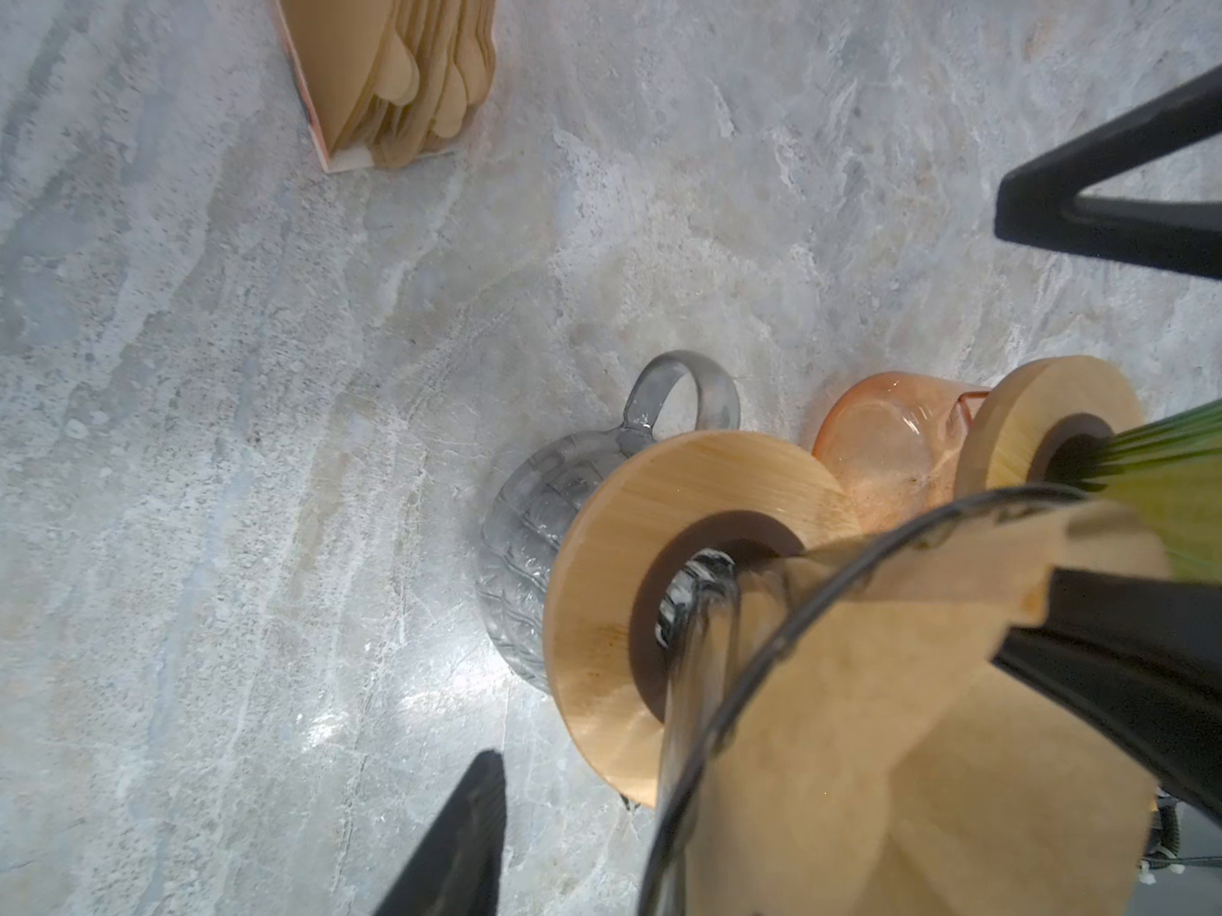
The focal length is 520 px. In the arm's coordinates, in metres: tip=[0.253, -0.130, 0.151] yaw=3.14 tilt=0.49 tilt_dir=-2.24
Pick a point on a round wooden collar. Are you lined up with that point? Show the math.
Round wooden collar: pixel (1069, 397)
Spot straight below the gripper: (551, 689)
Gap right in the image ≈ 0.201 m
Gap up in the image ≈ 0.069 m
Image right, in the arm's axes = (cos(yaw), sin(yaw)) = (cos(3.14), sin(3.14)) = (-1.000, 0.002)
Image up, in the arm's axes = (-sin(yaw), cos(yaw)) = (-0.002, -1.000)
Move = gap right × image right + gap up × image up = 0.201 × (-1.000, 0.002) + 0.069 × (-0.002, -1.000) = (-0.201, -0.069) m
Target = tip + move = (0.253, -0.130) + (-0.201, -0.069) = (0.052, -0.199) m
Distance to move = √((-0.201)² + (-0.069)²) = 0.213 m
Lined up (within 0.02 m)? 0.213 ≥ 0.02, so no
